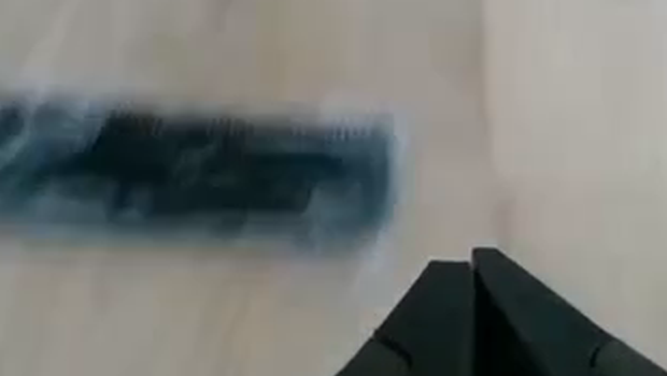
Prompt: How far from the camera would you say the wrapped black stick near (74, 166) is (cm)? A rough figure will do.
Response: 14 centimetres.

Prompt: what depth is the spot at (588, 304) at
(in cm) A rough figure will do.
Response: 12 centimetres.

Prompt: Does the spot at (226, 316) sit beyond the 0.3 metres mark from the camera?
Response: Nope.

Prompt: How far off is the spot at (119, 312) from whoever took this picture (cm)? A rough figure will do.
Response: 13 centimetres.

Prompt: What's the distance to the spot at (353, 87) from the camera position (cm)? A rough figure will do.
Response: 14 centimetres.

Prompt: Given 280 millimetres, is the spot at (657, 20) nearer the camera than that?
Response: Yep.

